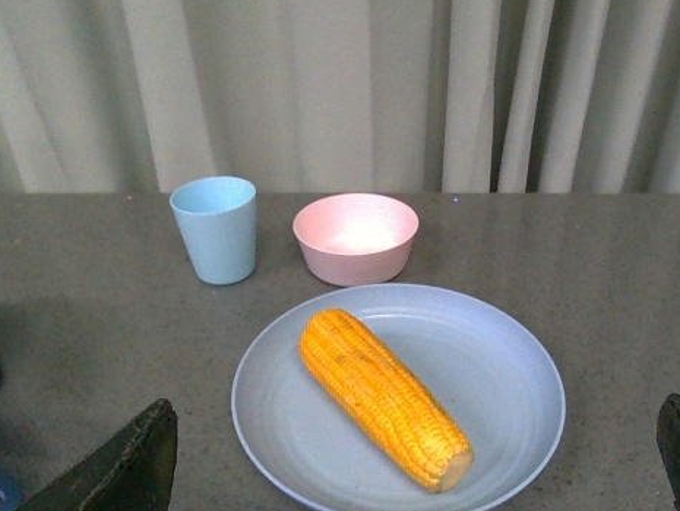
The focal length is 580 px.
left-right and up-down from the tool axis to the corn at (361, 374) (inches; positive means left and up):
+0.5, -6.8
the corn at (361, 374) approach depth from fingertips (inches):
8.8
